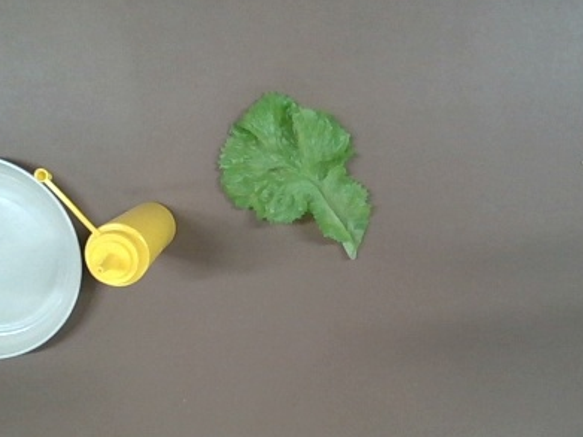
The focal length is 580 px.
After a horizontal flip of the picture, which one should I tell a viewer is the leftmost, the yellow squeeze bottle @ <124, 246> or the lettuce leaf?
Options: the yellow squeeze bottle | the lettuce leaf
the lettuce leaf
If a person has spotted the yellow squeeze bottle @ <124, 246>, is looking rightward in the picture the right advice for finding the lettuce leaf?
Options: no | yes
yes
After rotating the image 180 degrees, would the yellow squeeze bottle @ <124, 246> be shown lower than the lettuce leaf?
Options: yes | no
no
